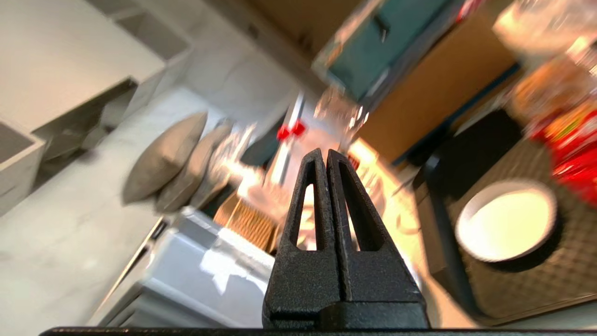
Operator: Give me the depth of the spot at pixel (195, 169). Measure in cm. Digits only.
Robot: 148
